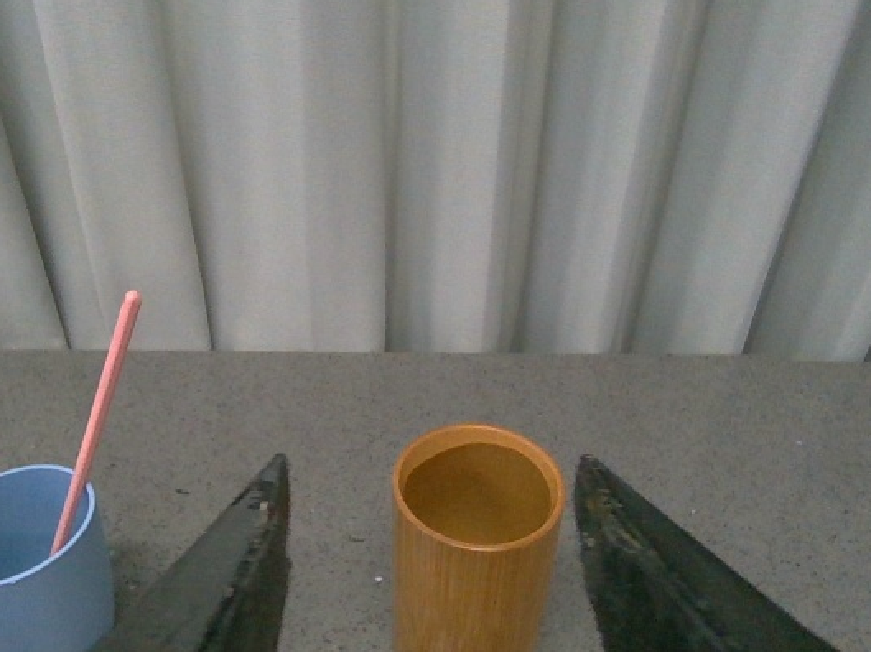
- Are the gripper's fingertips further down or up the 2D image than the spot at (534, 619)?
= up
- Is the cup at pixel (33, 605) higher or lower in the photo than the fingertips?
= lower
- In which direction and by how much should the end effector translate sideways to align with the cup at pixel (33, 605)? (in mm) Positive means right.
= -156
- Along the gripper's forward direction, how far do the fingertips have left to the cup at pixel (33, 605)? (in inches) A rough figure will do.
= 4
